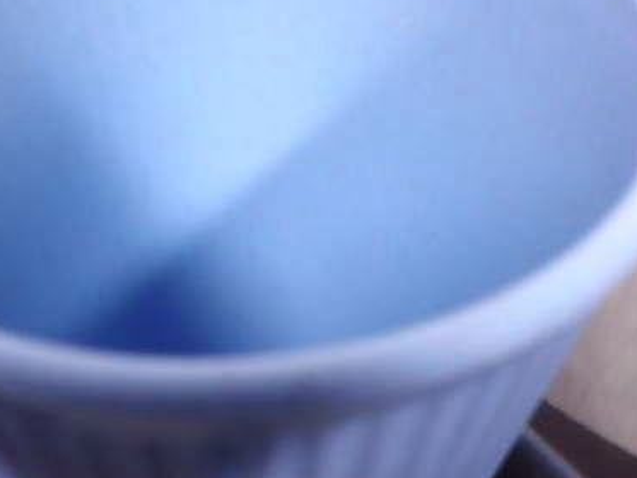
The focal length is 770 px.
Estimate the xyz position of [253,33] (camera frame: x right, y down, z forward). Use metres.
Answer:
(-0.009, -0.029, 0.109)

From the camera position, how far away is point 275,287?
5.17 inches

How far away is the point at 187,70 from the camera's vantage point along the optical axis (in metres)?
0.110

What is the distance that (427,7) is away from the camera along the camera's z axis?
0.099 metres

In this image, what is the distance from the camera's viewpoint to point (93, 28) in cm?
10.1

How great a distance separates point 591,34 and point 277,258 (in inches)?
2.53

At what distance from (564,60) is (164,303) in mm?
75

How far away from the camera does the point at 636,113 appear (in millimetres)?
72

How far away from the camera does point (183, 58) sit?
109mm

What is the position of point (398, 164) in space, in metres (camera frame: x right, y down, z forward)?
(0.011, -0.011, 0.112)

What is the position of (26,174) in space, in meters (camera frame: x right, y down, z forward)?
(-0.040, -0.009, 0.102)

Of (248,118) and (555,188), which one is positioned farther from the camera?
(248,118)

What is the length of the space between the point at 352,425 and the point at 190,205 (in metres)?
0.075

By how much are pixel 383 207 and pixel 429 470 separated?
0.056 meters

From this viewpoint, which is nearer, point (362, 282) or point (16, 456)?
point (16, 456)

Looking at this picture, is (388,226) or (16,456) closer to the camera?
(16,456)

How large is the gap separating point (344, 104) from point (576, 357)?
158mm

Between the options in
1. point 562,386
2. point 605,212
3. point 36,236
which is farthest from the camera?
point 562,386

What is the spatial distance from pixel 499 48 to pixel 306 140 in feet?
0.111

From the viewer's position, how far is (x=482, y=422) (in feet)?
0.206

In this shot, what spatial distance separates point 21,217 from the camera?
0.339ft

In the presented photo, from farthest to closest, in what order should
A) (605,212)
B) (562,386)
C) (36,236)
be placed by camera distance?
(562,386), (36,236), (605,212)

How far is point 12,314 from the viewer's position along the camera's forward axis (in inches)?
4.13
